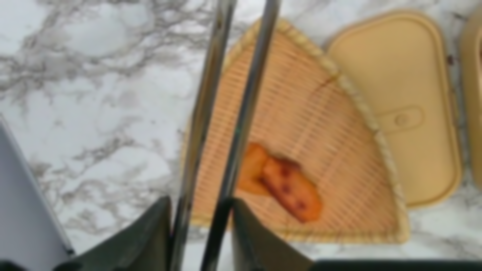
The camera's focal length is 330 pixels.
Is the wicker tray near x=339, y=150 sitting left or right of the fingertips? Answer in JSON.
{"value": "right"}
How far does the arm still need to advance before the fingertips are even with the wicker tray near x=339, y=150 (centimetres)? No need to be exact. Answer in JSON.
{"value_cm": 13}
